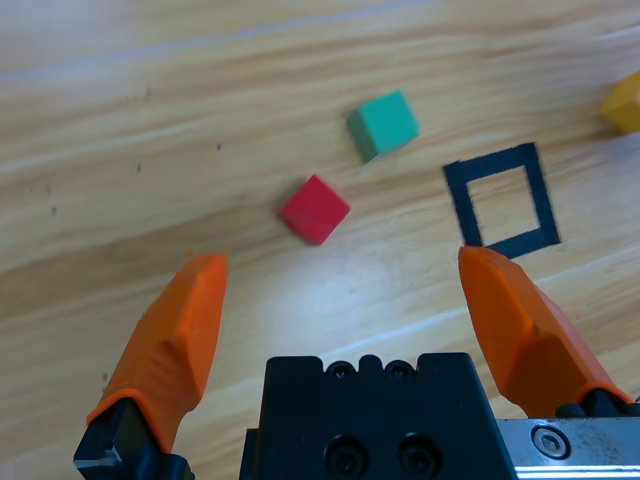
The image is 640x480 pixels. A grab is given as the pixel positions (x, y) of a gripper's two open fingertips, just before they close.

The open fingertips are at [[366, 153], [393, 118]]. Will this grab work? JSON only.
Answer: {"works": false, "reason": "too_narrow"}

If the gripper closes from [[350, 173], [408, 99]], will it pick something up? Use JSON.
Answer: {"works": true}

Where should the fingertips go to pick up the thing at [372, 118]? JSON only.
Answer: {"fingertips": [[327, 136], [423, 130]]}

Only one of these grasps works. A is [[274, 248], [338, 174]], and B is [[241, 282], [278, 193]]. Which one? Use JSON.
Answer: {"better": "A", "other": "slips"}

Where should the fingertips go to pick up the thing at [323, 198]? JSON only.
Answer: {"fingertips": [[283, 188], [337, 239]]}

